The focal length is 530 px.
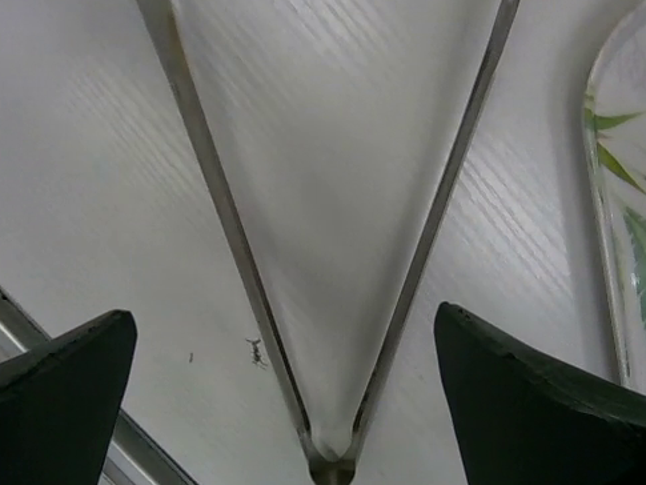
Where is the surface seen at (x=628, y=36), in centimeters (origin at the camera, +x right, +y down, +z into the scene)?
(11.7, -7.9, 20.6)

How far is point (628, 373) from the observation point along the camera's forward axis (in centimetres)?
23.3

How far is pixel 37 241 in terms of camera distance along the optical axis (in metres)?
0.231

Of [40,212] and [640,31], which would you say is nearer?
[640,31]

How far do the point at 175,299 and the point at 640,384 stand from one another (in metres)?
0.210

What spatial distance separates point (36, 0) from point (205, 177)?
9.9 centimetres

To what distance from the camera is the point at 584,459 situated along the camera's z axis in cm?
7.2

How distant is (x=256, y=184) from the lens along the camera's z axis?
224mm

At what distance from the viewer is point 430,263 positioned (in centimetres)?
22.9

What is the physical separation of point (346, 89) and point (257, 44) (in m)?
0.040

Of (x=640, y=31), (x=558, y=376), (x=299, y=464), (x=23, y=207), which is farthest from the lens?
(x=299, y=464)

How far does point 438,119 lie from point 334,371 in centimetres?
11.9

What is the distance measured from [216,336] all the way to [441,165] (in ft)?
0.408

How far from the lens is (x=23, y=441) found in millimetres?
89

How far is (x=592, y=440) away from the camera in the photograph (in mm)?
71

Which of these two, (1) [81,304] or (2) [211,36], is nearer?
(2) [211,36]

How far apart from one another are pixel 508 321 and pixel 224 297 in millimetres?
126

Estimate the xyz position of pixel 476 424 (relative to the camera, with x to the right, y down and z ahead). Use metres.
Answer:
(0.034, 0.040, 0.117)

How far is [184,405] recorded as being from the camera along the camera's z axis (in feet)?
0.809

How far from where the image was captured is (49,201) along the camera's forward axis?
228 mm

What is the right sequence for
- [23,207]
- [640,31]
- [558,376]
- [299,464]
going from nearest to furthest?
[558,376] → [640,31] → [23,207] → [299,464]

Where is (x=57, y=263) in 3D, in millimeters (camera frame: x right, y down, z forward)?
(-121, 9, 234)

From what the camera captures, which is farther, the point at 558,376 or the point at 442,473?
the point at 442,473
